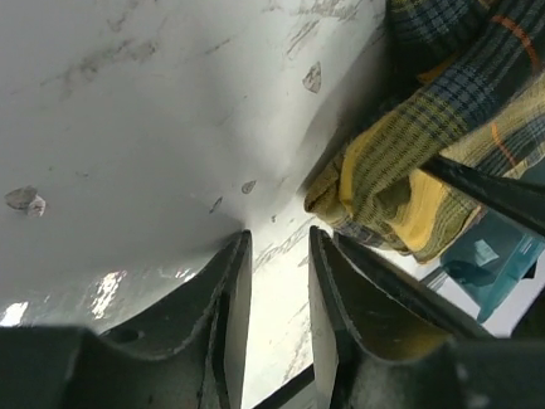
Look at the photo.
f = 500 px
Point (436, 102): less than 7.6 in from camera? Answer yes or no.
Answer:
yes
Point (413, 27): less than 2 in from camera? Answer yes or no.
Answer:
no
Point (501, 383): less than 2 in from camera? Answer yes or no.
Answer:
yes
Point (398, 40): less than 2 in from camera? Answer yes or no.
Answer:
no
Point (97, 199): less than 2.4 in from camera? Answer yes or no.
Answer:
no
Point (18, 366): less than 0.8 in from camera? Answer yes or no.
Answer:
no
